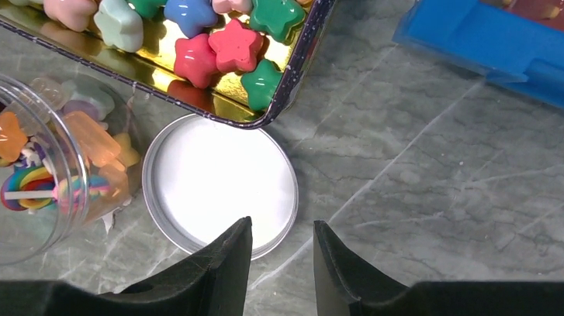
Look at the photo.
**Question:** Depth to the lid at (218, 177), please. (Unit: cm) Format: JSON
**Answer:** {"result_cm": 18.6}

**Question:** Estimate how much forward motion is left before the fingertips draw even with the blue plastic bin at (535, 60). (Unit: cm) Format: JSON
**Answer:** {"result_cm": 1.1}

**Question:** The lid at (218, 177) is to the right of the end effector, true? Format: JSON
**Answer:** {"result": false}

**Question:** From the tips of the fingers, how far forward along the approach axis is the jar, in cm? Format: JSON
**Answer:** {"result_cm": 1.9}

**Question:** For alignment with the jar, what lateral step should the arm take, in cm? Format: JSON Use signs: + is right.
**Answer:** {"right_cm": -8.8}

